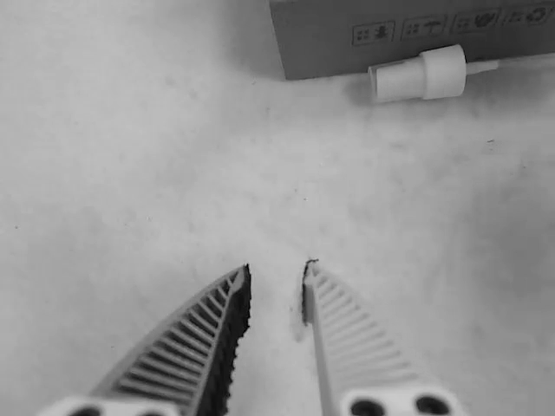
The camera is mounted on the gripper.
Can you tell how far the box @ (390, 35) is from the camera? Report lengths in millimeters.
185 millimetres
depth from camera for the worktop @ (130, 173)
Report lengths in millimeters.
210 millimetres
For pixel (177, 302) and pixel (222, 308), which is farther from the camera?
pixel (177, 302)
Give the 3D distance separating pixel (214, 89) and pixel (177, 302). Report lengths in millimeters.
119 millimetres
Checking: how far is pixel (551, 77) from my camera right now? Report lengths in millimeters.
197 millimetres
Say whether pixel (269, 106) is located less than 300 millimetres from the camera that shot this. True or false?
true
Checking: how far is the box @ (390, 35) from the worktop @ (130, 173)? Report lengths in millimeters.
148 millimetres
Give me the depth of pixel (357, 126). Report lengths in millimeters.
201 millimetres
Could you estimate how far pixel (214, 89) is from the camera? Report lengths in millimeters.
222 millimetres
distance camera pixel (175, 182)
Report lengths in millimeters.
204 millimetres
